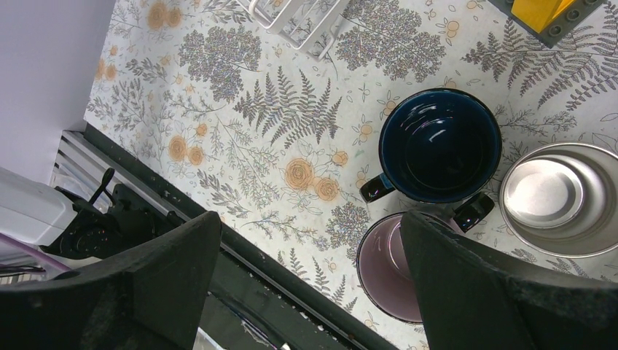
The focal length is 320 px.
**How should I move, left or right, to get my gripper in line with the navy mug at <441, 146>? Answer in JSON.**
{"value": "right"}

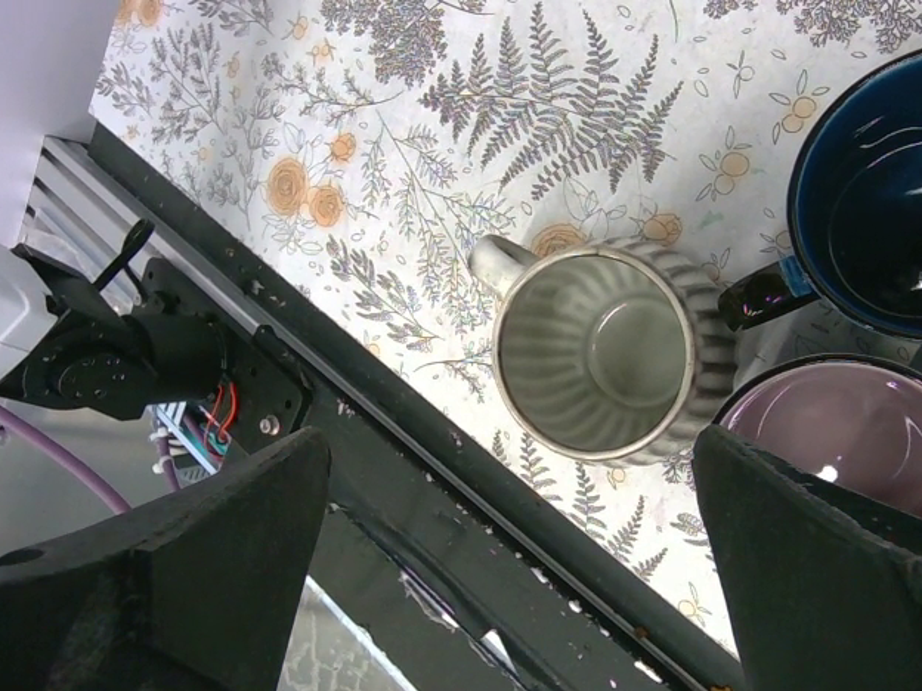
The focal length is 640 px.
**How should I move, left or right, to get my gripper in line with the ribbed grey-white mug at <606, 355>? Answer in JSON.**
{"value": "right"}

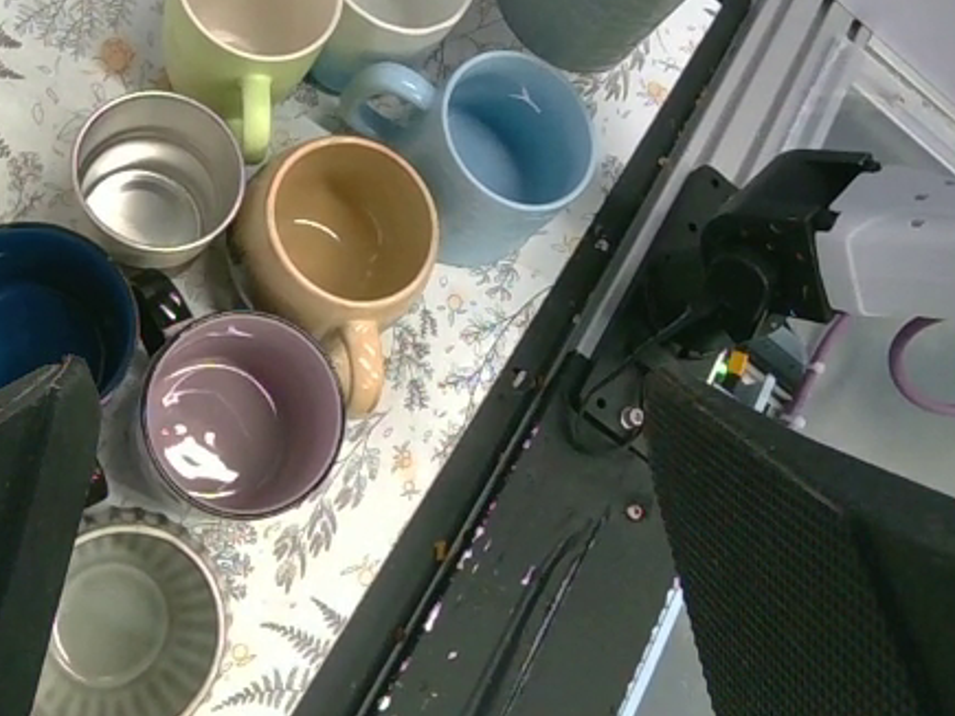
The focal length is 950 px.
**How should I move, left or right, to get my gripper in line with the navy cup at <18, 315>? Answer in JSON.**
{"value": "left"}

